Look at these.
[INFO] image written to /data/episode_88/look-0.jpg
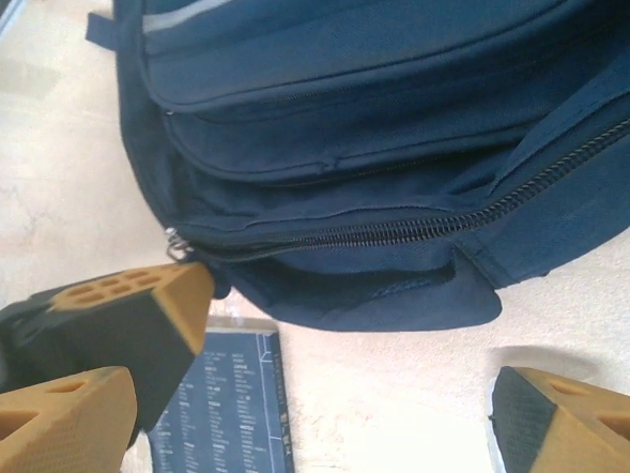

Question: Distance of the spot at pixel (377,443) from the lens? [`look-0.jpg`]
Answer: ~9.1 inches

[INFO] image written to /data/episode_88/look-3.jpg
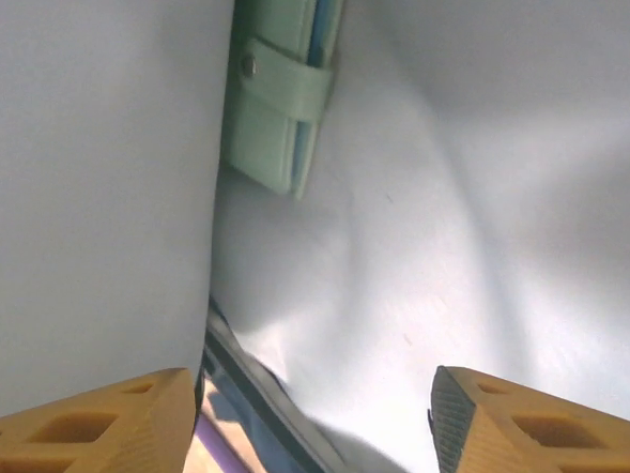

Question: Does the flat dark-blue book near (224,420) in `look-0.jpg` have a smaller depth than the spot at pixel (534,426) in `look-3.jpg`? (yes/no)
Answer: no

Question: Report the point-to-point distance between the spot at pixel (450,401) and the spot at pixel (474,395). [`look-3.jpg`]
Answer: ~0.3 inches

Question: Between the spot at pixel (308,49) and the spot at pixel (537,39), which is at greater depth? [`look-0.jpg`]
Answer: the spot at pixel (308,49)

